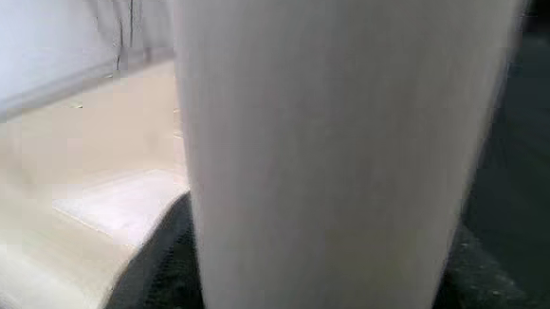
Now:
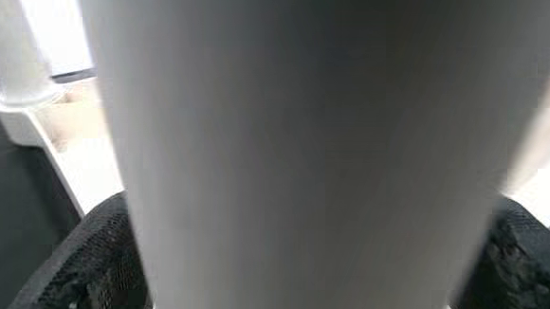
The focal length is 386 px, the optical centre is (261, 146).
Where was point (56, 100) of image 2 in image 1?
out of view
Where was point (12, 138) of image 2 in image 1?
out of view
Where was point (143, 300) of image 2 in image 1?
on the gripper
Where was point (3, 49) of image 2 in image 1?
out of view
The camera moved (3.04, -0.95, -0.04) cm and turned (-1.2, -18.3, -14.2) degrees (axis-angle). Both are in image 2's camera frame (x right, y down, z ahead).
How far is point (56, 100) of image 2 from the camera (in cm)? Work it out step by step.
In image 1: out of view, so can't triangulate
Estimated depth ≈ 35.7 cm
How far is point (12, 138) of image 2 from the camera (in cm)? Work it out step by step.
In image 1: out of view, so can't triangulate
Estimated depth ≈ 35.1 cm
